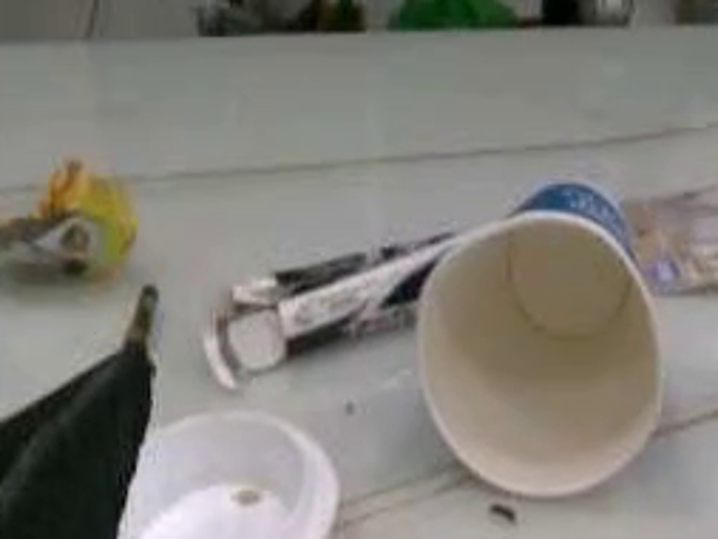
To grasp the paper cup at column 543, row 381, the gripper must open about 3.5 inches.
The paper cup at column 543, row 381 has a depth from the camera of 14.0 inches.
